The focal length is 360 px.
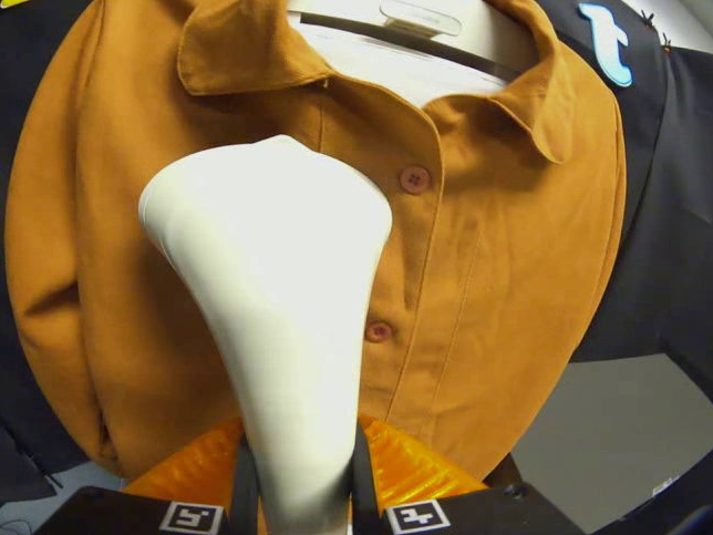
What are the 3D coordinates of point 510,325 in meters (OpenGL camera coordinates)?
(0.110, -0.046, -0.237)

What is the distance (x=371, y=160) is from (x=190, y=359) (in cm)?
15.8

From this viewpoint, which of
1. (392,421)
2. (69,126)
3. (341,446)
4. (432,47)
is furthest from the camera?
(392,421)

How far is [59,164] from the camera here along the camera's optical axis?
0.131 m

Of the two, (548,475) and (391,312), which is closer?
(391,312)

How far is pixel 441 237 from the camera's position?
0.200 meters

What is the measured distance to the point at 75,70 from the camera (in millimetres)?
114

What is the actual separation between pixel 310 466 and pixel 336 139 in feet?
0.506

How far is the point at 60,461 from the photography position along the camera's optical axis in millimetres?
824

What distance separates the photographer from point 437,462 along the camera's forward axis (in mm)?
100

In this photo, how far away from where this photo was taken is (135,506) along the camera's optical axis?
5.6 cm

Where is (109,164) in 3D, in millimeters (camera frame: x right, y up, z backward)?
(-113, 55, -133)

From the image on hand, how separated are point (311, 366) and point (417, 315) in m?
0.123

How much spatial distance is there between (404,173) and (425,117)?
0.111 feet

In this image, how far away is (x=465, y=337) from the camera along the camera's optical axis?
0.762 ft

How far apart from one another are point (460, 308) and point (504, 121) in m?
0.131

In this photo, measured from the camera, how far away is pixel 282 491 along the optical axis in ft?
0.316

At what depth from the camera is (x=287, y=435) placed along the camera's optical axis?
98 mm

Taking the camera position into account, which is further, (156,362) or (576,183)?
(576,183)

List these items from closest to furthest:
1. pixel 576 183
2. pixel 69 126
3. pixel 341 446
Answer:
pixel 341 446, pixel 69 126, pixel 576 183

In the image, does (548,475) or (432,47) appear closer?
(432,47)

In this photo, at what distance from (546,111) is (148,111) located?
210mm

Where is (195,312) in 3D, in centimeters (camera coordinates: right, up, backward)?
(-8.4, -2.8, -17.6)
